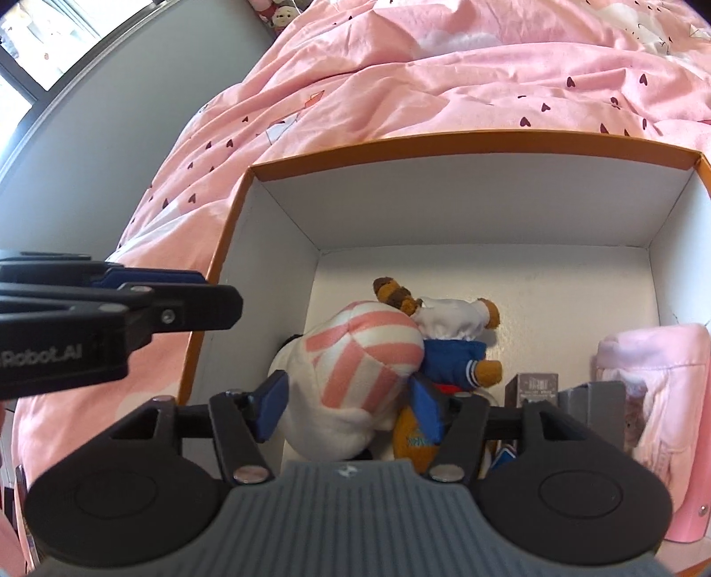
Between the blue jacket at [449, 360] and pixel [172, 448], which is further from where the shot was taken?
[a] the blue jacket at [449, 360]
[b] pixel [172, 448]

a

Estimate how far from the lens the open cardboard box at [445, 142] is.
[a] 34.8 centimeters
[b] 7.2 centimeters
[c] 15.9 centimeters
[d] 3.3 centimeters

c

If you measured straight from the blue jacket at [449, 360] to the open cardboard box at [445, 142] with a ruler, what would you get?
[a] 24.2 centimeters
[b] 5.5 centimeters
[c] 11.5 centimeters
[d] 50.8 centimeters

c

Let me know the depth of pixel [394, 122].
[a] 8.9 centimeters
[b] 30.9 centimeters
[c] 16.6 centimeters
[d] 4.8 centimeters

b

Looking at this photo, what's the depth of pixel [233, 371]?
[a] 67.6 centimeters
[b] 19.2 centimeters
[c] 36.0 centimeters
[d] 127.1 centimeters

b

